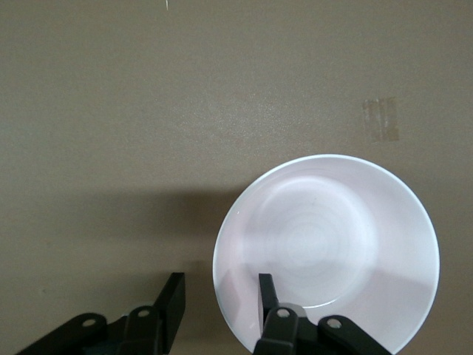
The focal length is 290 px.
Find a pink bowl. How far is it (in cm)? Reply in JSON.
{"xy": [332, 244], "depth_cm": 19.3}
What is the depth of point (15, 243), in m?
0.190
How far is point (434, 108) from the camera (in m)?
0.191
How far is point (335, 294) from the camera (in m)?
0.194
